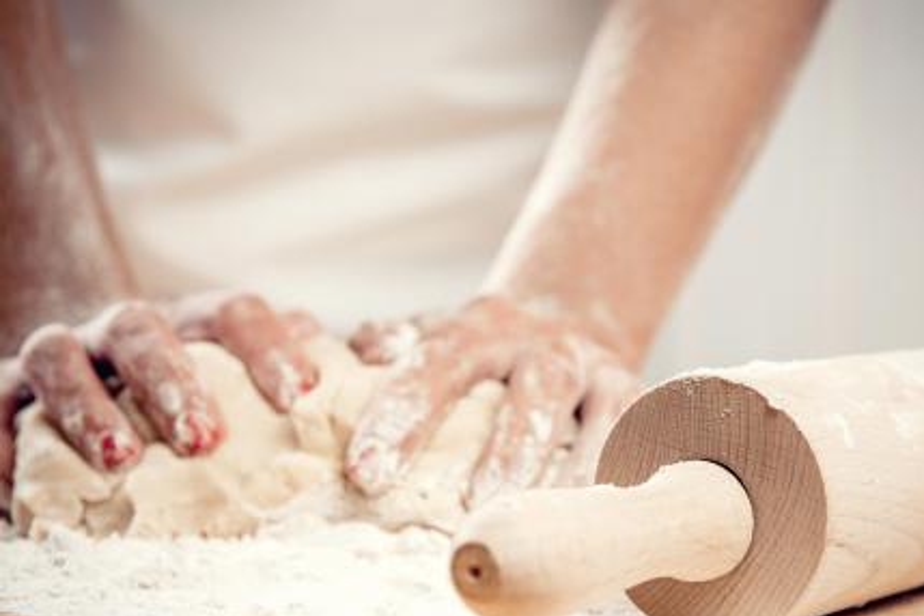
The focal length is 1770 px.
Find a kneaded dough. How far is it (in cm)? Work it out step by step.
Position in the image: (250, 462)
Edges: (18, 487), (487, 431)
Span in the image = √((487 - 18)² + (487 - 431)²) = 472 px
True span ≈ 18.1 cm
Depth = focal length × true span / span in the image = 1770 × 18.1 / 472 = 67.9 cm
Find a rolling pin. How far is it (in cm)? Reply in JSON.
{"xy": [800, 487], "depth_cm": 51.7}
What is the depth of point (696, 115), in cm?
85.1
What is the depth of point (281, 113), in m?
0.927
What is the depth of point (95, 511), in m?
0.675
